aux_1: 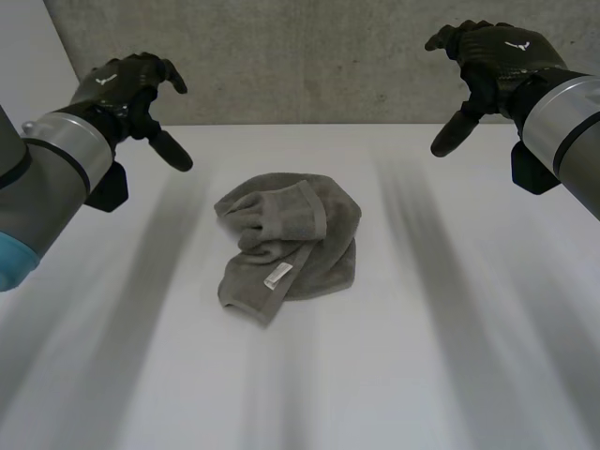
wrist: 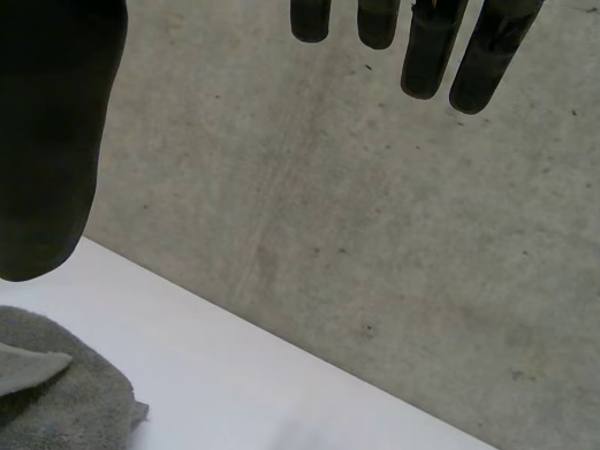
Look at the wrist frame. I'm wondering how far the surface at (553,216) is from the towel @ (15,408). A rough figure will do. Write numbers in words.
sixty centimetres
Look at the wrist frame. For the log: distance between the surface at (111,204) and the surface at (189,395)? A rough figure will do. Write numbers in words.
forty-two centimetres
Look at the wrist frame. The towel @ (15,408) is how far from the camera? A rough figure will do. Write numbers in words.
thirty-two centimetres
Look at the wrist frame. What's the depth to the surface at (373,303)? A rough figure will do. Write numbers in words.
sixty-seven centimetres
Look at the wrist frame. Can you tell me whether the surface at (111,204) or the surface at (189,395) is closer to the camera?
the surface at (189,395)
